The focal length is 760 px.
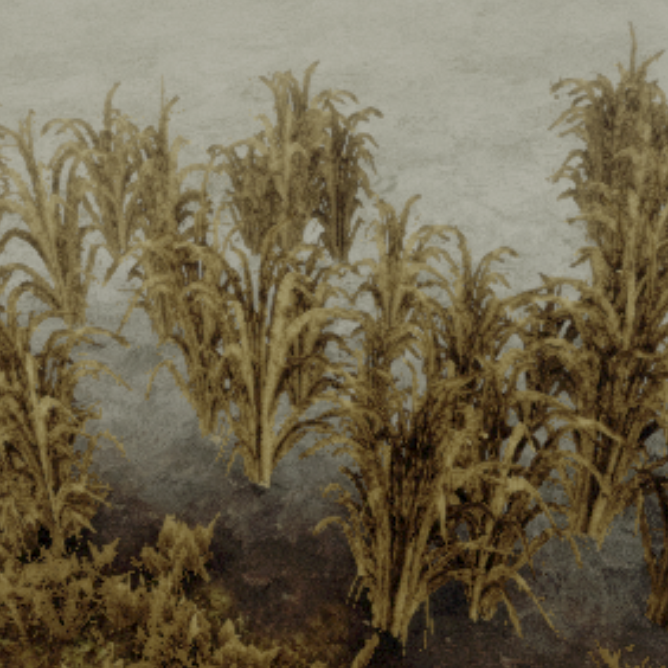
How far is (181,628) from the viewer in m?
4.49

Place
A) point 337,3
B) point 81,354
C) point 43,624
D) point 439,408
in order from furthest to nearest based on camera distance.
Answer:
point 337,3 > point 81,354 > point 43,624 > point 439,408

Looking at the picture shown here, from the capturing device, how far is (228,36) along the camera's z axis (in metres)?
12.1

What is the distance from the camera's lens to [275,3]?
13.4 metres

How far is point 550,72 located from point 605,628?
8.16 meters

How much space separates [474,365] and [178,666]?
6.94 feet

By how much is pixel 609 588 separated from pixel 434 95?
7007 mm

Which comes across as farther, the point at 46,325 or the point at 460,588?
the point at 46,325

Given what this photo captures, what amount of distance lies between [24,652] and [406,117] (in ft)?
24.6

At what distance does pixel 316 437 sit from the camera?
5.70m

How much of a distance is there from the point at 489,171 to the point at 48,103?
6.15 metres

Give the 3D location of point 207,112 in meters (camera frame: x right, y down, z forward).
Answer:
(-1.72, -3.02, 9.84)

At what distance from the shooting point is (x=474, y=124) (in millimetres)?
9579

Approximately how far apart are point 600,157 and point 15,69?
8836 millimetres

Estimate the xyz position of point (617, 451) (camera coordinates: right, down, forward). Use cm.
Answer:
(153, 59, 472)

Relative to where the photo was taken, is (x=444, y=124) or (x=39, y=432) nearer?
(x=39, y=432)

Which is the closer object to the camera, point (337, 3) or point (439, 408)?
point (439, 408)

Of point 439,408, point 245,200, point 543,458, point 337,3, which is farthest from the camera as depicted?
point 337,3

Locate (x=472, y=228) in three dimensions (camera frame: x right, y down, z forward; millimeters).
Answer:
(1351, -1109, 7836)

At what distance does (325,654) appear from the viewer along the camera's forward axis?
14.8ft

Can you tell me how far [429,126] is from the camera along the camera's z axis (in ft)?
31.3

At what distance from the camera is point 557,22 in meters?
12.3

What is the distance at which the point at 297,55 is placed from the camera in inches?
449
